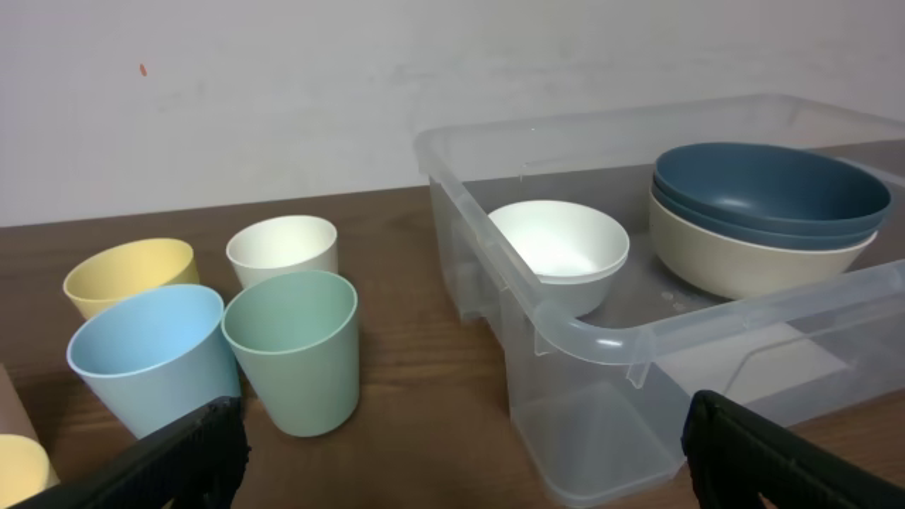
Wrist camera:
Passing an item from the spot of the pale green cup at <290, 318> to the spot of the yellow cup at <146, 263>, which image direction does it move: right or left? left
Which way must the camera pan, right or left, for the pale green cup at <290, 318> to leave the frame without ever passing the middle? right
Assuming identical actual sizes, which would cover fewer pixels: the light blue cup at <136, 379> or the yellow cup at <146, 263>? the yellow cup
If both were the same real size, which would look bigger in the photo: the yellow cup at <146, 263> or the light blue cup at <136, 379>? the light blue cup
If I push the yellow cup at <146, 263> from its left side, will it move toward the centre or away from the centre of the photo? toward the centre
